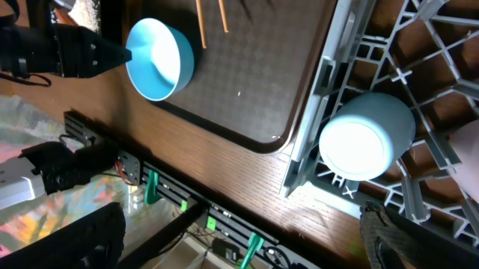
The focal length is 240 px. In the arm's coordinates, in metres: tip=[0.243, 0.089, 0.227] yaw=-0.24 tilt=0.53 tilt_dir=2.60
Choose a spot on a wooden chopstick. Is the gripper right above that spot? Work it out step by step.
Wooden chopstick: pixel (200, 22)
Where the gripper would land: (317, 134)
Gap right in the image: about -0.150 m
Gap up in the image: about 0.106 m
Image right, in the arm's axes = (cos(yaw), sin(yaw)) = (cos(-0.24), sin(-0.24)) = (0.971, -0.238)
Image up, in the arm's axes = (-sin(yaw), cos(yaw)) = (0.238, 0.971)
Move = gap right * image right + gap up * image up = -0.150 * (0.971, -0.238) + 0.106 * (0.238, 0.971) = (-0.120, 0.139) m
Goal = tip + move = (0.243, 0.089) + (-0.120, 0.139) = (0.123, 0.228) m
Length of the move = sqrt((-0.120)^2 + 0.139^2) = 0.184 m
Lined up (within 0.02 m)? 0.184 >= 0.02, so no
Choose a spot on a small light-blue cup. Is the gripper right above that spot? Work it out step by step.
Small light-blue cup: pixel (160, 66)
Where the gripper would land: (317, 134)
Gap right in the image: about -0.289 m
Gap up in the image: about 0.054 m
Image right, in the arm's axes = (cos(yaw), sin(yaw)) = (cos(-0.24), sin(-0.24)) = (0.971, -0.238)
Image up, in the arm's axes = (-sin(yaw), cos(yaw)) = (0.238, 0.971)
Move = gap right * image right + gap up * image up = -0.289 * (0.971, -0.238) + 0.054 * (0.238, 0.971) = (-0.268, 0.121) m
Goal = tip + move = (0.243, 0.089) + (-0.268, 0.121) = (-0.025, 0.210) m
Length of the move = sqrt((-0.268)^2 + 0.121^2) = 0.294 m
Lined up (within 0.02 m)? 0.294 >= 0.02, so no
